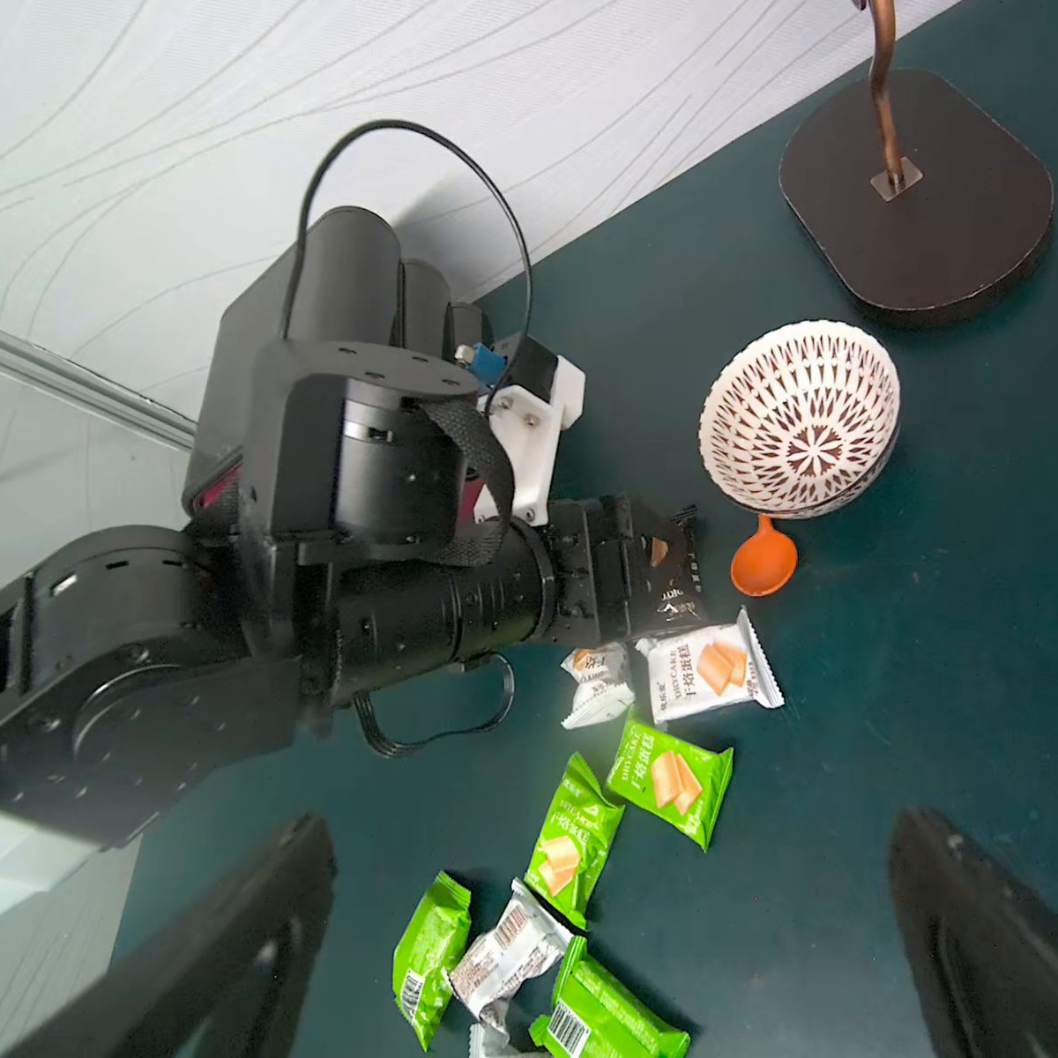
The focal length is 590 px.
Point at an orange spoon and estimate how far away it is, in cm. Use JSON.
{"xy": [766, 560], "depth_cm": 37.1}
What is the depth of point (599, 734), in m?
0.391
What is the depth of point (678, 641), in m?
0.383
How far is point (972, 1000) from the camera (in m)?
0.076
